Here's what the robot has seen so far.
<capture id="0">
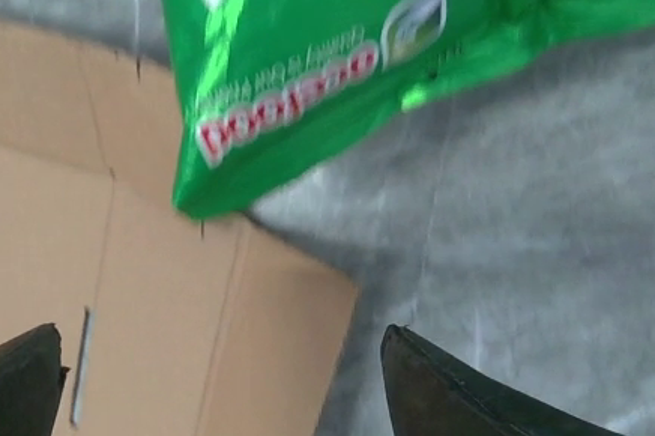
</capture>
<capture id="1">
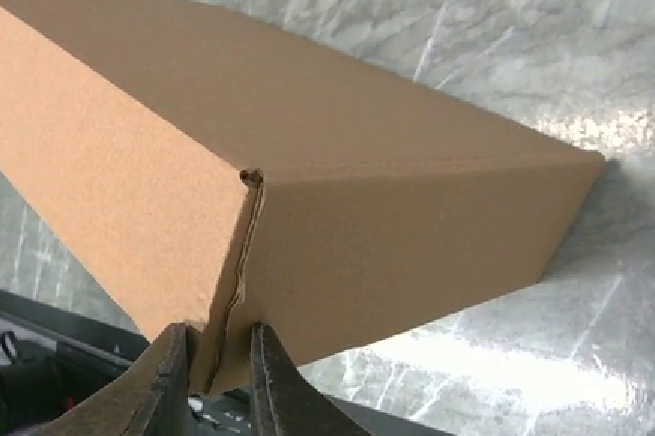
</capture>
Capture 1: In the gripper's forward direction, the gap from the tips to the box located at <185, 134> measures 31 millimetres.
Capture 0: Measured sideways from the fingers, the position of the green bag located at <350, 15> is 27 millimetres to the right.
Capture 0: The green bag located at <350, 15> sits 119 millimetres from the camera.
